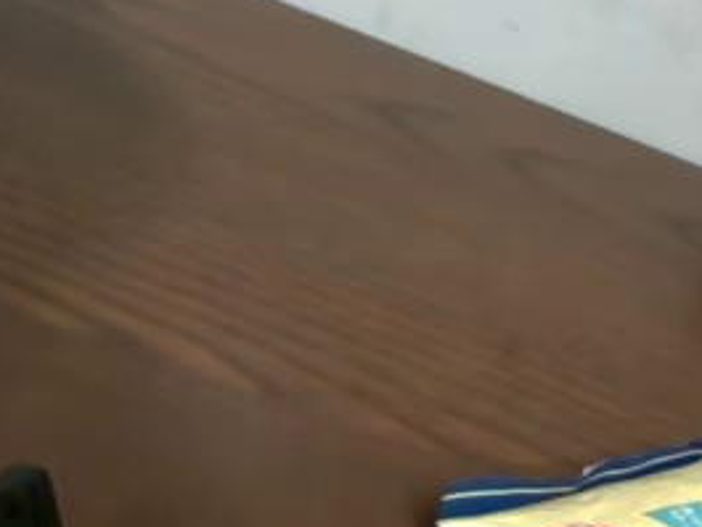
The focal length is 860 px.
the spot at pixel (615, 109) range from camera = 59 cm.
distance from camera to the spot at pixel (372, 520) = 30 cm.
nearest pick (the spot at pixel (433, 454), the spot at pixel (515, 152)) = The spot at pixel (433, 454).
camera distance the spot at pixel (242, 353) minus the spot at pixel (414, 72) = -23 cm.
